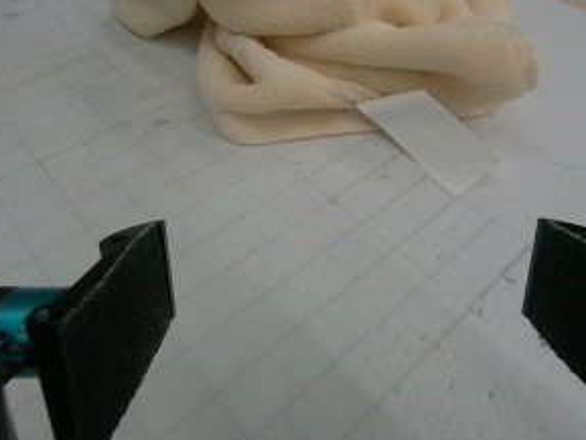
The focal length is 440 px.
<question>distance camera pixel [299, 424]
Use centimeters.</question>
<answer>approximately 13.8 centimeters</answer>
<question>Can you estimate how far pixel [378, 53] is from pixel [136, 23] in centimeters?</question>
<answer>approximately 16.6 centimeters</answer>
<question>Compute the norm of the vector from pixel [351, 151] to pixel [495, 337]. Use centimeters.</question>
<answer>approximately 11.2 centimeters</answer>
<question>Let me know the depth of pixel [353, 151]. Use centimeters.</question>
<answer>approximately 22.6 centimeters</answer>
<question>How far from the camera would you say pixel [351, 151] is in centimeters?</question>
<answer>approximately 22.6 centimeters</answer>
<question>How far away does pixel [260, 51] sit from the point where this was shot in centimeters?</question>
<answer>approximately 23.8 centimeters</answer>
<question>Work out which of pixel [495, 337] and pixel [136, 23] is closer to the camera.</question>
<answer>pixel [495, 337]</answer>
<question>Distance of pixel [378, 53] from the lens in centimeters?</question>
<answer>approximately 23.4 centimeters</answer>
